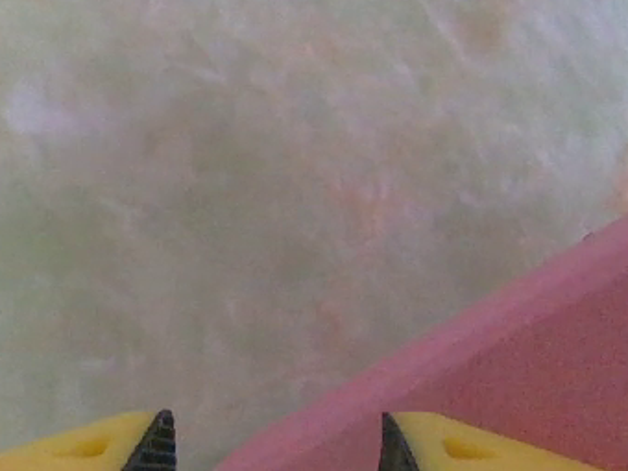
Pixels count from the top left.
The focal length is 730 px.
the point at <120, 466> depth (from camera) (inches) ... 3
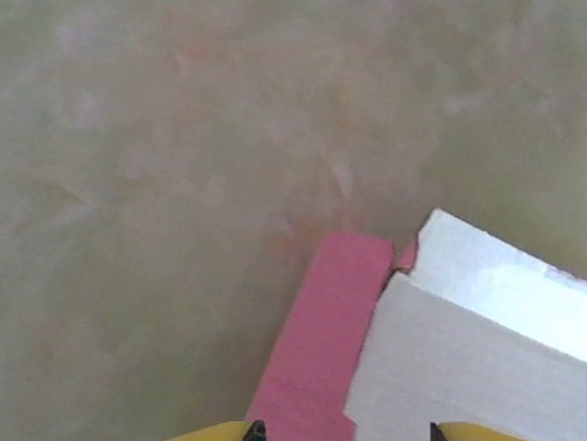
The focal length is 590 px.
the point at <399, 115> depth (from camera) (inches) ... 8
